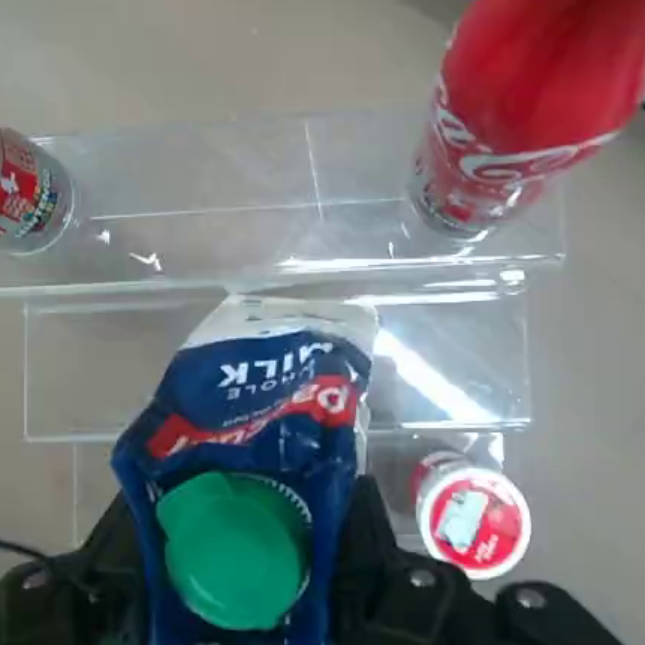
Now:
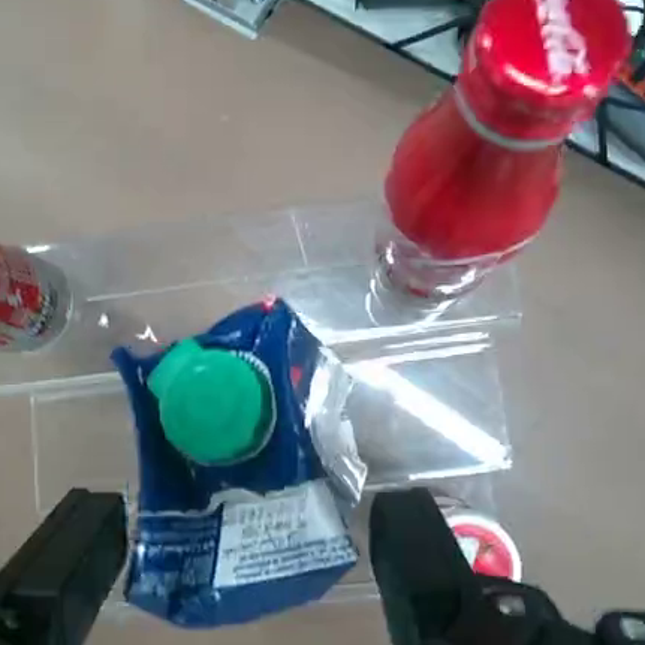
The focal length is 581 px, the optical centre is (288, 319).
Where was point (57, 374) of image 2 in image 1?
[52, 280]
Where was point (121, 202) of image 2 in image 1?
[135, 116]
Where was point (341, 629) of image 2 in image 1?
hidden
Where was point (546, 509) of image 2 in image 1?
[555, 475]
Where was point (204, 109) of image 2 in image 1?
[231, 22]
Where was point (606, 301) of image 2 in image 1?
[643, 264]
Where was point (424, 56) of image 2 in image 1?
out of view
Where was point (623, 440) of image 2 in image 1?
[644, 411]
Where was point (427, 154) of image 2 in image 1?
[508, 8]
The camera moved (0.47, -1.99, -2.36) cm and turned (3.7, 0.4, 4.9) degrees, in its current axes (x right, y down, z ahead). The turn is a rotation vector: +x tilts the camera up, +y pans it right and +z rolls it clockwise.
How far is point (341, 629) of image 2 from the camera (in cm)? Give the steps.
Match in image 1: hidden, so can't triangulate
Estimated depth ≈ 41.3 cm
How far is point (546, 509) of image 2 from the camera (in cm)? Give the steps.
Match in image 1: (555, 475)
Lens distortion: small
With the camera's turn undone = (555, 475) rotated by (-3.7, -0.4, -4.9) degrees = (569, 492)
Parallax in x = 569 − 546 = 23 px
Pixels from centre = 569 − 288 = 281 px
Depth = (focal length × move right − pixels from centre × move ahead) / parallax = (581 × 0.47 − 281 × (-2.36)) / 23 = (273.07 − (-663.16)) / 23 = 936.23 / 23 = 40.7 cm
